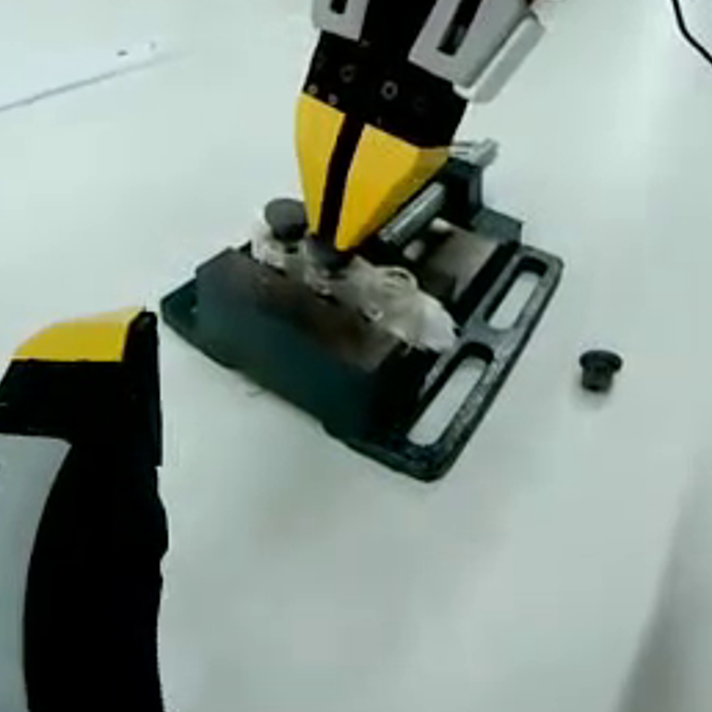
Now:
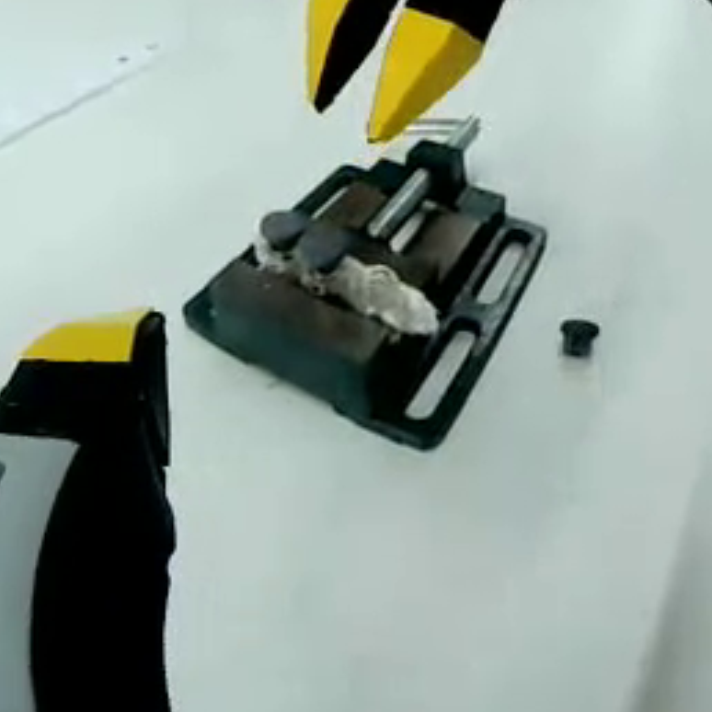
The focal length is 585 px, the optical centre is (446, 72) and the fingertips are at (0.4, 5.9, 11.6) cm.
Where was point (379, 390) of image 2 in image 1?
[379, 409]
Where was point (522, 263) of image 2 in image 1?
[538, 292]
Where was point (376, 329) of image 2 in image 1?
[385, 338]
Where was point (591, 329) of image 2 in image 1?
[614, 361]
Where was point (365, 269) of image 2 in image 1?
[378, 270]
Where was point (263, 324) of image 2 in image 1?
[253, 323]
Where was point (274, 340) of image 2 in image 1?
[263, 344]
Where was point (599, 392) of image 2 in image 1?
[612, 425]
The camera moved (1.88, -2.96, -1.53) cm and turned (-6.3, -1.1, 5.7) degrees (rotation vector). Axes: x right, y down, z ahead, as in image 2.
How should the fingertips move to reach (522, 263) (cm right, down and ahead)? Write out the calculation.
Match in image 1: (538, 292)
Lens distortion: small
With the camera's turn undone = (538, 292) rotated by (6.3, 1.1, -5.7) degrees = (564, 212)
Disparity in y = 212 - 263 = -51 px
Pixels from centre = 212 - 72 = 140 px
Depth = (focal length * move down - pixels from centre * move ahead) / disparity = (585 * (-2.96) - 140 * (-1.53)) / (-51) = (-1731.6 - (-214.2)) / (-51) = -1517.4 / (-51) = 29.8 cm
Right of the camera ~ 4.1 cm
Down from the camera ~ 10.2 cm
Offset = (right, down, depth) - fingertips = (4.1, 10.2, 29.8) - (0.4, 5.9, 11.6) = (3.7, 4.3, 18.2) cm
Between the fingers? no
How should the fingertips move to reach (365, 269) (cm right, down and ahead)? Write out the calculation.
Match in image 1: (378, 270)
Lens distortion: small
With the camera's turn undone = (378, 270) rotated by (6.3, 1.1, -5.7) degrees = (407, 205)
Disparity in y = 205 - 269 = -64 px
Pixels from centre = 205 - 72 = 133 px
Depth = (focal length * move down - pixels from centre * move ahead) / disparity = (585 * (-2.96) - 133 * (-1.53)) / (-64) = (-1731.6 - (-203.49)) / (-64) = -1528.11 / (-64) = 23.9 cm
Right of the camera ~ -3.5 cm
Down from the camera ~ 8.4 cm
Offset = (right, down, depth) - fingertips = (-3.5, 8.4, 23.9) - (0.4, 5.9, 11.6) = (-3.9, 2.5, 12.3) cm
Between the fingers? no
